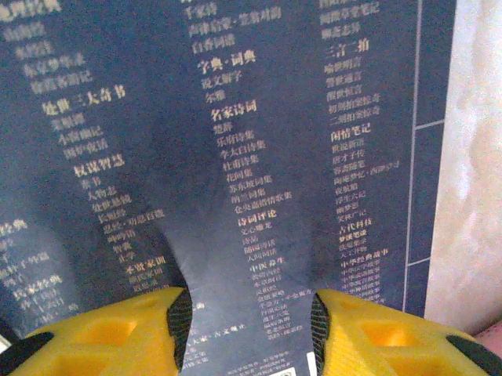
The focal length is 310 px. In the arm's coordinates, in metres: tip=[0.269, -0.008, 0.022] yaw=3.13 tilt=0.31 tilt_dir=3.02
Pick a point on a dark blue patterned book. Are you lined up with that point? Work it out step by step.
Dark blue patterned book: pixel (235, 141)
Spot straight below the gripper: (248, 287)
Offset right in the image ≈ -0.003 m
Offset up in the image ≈ 0.048 m
Image right, in the arm's axes = (cos(yaw), sin(yaw)) = (cos(3.13), sin(3.13)) = (-1.000, 0.012)
Image up, in the arm's axes = (-sin(yaw), cos(yaw)) = (-0.012, -1.000)
Move = offset right × image right + offset up × image up = -0.003 × (-1.000, 0.012) + 0.048 × (-0.012, -1.000) = (0.002, -0.048) m
New position = tip + move = (0.269, -0.008) + (0.002, -0.048) = (0.271, -0.056) m
Distance to move = √(0.002² + (-0.048)²) = 0.048 m
Lined up (within 0.02 m)? 0.048 ≥ 0.02, so no
